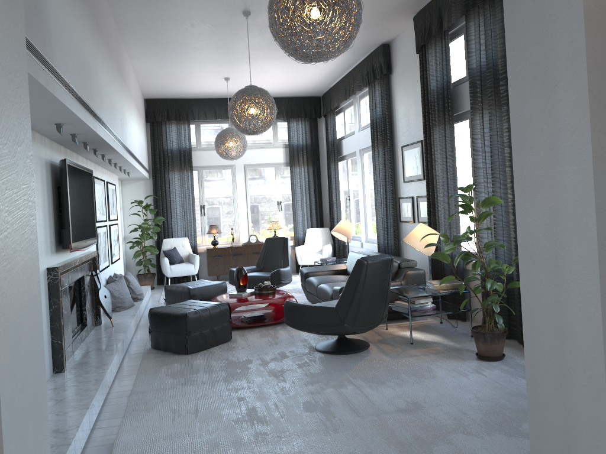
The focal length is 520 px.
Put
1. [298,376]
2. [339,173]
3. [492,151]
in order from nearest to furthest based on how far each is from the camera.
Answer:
1. [298,376]
2. [492,151]
3. [339,173]

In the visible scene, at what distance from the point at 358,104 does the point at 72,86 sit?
5743 millimetres

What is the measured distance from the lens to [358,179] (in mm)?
8403

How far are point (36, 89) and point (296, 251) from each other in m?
6.95

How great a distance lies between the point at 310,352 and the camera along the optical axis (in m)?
4.42

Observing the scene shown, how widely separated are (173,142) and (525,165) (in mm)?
8436

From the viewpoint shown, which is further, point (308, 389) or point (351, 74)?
point (351, 74)

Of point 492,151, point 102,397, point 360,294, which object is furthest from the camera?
point 492,151

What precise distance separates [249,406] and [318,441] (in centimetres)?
69

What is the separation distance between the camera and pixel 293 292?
24.8ft

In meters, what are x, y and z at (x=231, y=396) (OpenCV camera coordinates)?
(-0.48, 1.28, 3.52)

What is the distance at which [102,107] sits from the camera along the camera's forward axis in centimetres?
424

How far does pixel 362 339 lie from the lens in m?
4.76

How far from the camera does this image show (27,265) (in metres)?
1.14

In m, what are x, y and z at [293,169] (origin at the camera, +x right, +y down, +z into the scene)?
(-0.17, -0.68, 9.79)

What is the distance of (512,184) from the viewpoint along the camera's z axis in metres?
4.29

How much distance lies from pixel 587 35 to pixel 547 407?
965 millimetres

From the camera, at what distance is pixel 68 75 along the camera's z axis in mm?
3020

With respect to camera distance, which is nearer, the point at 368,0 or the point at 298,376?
the point at 298,376

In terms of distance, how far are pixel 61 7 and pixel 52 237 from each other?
1.80 meters

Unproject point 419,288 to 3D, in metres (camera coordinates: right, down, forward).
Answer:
(1.10, 0.78, 4.95)

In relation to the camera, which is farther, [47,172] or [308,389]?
[47,172]

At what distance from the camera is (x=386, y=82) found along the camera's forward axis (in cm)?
689
